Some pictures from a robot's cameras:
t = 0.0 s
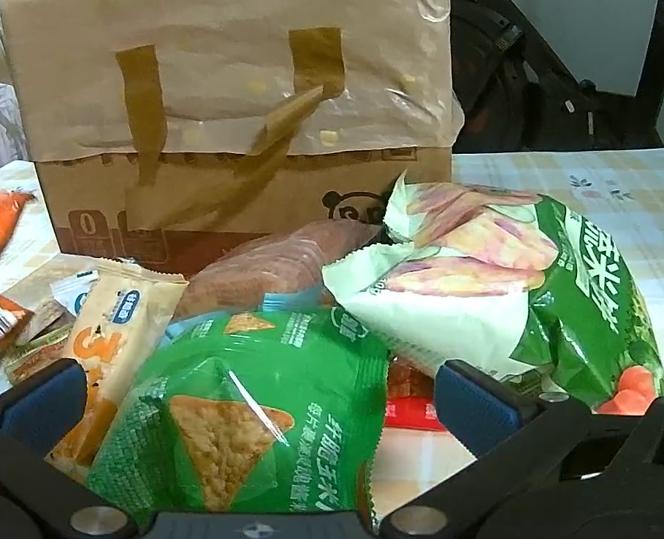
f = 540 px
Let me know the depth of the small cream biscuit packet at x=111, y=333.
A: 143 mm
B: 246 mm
B
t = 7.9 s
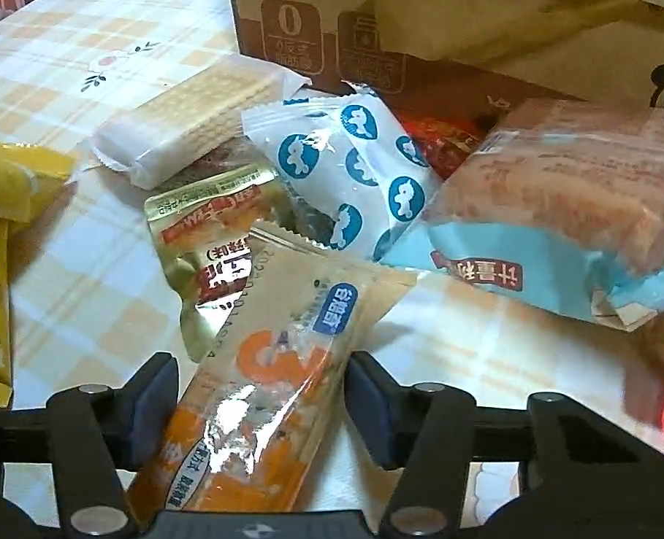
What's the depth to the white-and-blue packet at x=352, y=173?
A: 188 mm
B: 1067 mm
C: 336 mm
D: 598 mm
A
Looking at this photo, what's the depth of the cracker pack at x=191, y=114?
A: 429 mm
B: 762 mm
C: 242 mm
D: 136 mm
C
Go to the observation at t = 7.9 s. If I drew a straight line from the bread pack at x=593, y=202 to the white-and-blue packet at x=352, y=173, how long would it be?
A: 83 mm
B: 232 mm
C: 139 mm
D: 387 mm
A
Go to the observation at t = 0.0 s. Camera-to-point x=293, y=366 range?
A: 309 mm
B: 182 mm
B
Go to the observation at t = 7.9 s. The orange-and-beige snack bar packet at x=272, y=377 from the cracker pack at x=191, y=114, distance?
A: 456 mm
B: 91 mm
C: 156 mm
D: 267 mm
C
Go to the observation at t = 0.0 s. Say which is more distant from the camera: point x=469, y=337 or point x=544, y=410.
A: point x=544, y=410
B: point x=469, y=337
B
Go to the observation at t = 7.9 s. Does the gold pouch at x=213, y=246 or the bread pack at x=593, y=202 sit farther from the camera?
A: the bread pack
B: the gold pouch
B
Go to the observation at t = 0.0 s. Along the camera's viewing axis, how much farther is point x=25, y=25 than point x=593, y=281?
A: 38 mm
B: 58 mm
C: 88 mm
C
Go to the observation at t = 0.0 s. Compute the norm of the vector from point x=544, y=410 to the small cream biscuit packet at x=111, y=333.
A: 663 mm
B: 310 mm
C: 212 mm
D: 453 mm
C
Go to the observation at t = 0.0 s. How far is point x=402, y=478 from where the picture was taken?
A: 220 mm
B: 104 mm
A
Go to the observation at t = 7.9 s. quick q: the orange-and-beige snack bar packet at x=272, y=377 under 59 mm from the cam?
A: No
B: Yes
A
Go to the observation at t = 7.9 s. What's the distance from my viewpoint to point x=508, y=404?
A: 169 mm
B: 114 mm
A
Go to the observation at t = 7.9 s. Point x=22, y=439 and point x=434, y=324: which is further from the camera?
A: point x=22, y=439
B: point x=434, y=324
B
